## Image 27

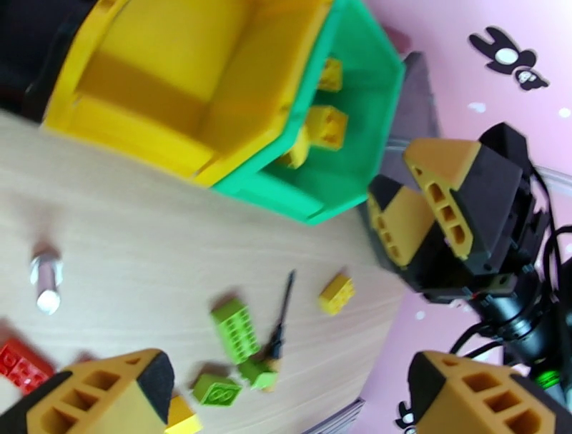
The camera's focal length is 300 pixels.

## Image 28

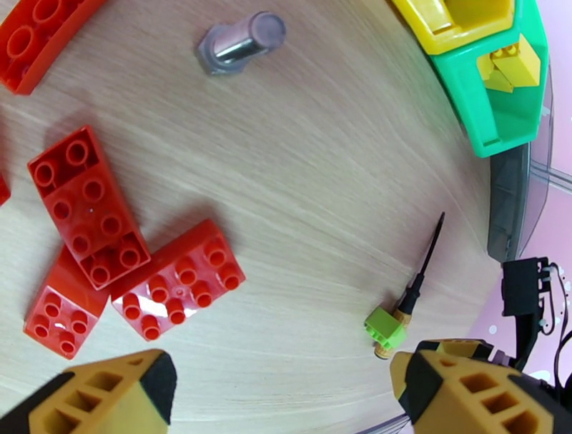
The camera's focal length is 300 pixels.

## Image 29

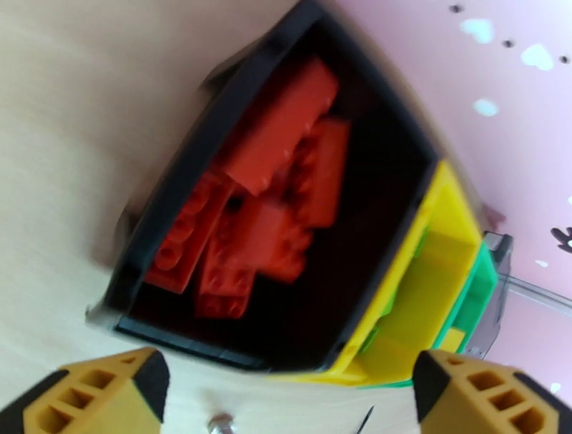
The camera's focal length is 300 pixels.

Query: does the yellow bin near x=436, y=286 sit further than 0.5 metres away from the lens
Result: no
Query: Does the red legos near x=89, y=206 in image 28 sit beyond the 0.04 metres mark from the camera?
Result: yes
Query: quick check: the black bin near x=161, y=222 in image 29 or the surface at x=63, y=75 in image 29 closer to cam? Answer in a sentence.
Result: The black bin near x=161, y=222 in image 29 is the nearer one.
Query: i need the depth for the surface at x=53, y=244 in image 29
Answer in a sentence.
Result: It's 0.128 metres away.
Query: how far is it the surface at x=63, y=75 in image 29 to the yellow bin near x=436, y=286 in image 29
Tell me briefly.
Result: Roughly 0.313 metres in a straight line.
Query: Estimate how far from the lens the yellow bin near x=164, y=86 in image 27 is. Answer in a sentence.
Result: That's 0.177 metres.
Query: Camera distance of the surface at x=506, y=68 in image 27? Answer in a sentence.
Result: That's 0.285 metres.
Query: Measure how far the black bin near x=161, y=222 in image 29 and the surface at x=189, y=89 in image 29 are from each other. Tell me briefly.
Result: Looks like 0.100 metres.
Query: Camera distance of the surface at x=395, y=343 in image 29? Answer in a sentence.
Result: Its depth is about 0.239 metres.
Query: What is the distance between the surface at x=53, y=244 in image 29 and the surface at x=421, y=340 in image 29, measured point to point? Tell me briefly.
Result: Just about 0.279 metres.
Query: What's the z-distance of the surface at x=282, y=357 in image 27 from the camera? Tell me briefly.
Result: Estimated at 0.365 metres.
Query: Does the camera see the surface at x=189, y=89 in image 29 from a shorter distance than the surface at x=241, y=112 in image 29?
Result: no
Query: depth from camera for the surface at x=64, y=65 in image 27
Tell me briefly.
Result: About 0.083 metres.
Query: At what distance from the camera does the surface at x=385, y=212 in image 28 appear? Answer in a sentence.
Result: It's 0.219 metres away.
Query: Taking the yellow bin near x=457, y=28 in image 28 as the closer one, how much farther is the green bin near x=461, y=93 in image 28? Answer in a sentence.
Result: That's about 0.042 metres.
